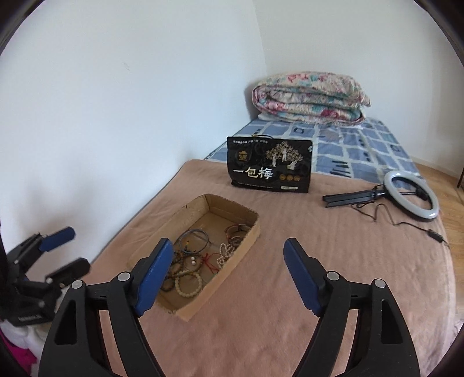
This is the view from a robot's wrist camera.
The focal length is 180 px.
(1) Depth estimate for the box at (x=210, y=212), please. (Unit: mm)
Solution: 462 millimetres
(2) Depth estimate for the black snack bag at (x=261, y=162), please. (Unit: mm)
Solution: 471 millimetres
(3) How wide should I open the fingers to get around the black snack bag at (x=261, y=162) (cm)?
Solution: 14.6 centimetres
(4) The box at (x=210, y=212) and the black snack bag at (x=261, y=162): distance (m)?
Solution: 0.190 metres
